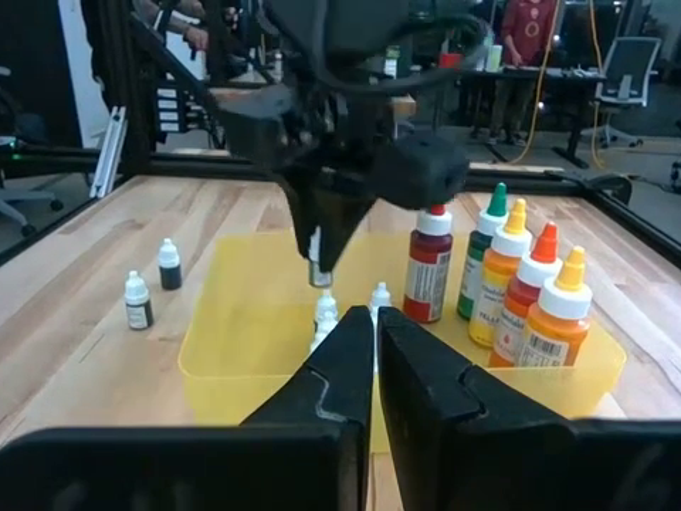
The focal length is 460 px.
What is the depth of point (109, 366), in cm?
33.5
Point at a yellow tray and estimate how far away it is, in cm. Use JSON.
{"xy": [244, 349], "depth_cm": 36.0}
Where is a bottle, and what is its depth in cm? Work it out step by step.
Location: (430, 236)
Edge pixels: (409, 261), (448, 265)
Size in the image = sqrt((448 - 409)^2 + (265 - 261)^2) = 39 px
True size ≈ 3.2 cm
Depth = focal length * true size / size in the image = 460 * 3.2 / 39 = 37.7 cm
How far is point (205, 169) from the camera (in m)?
0.756
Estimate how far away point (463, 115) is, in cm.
461.7
